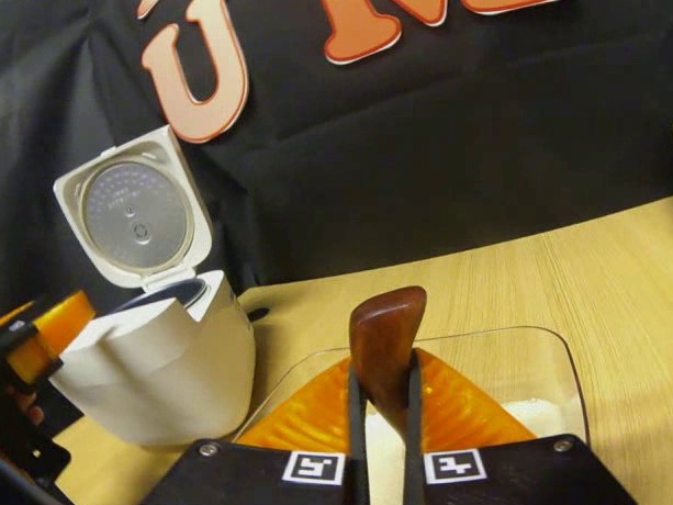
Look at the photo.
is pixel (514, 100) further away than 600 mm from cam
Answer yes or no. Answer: No
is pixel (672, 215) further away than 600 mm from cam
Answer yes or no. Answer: No
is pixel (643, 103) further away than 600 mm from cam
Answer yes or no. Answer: No
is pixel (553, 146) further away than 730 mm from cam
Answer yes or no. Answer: No
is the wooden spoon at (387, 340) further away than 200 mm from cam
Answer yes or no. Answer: No
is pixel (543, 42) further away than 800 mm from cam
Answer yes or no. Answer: No
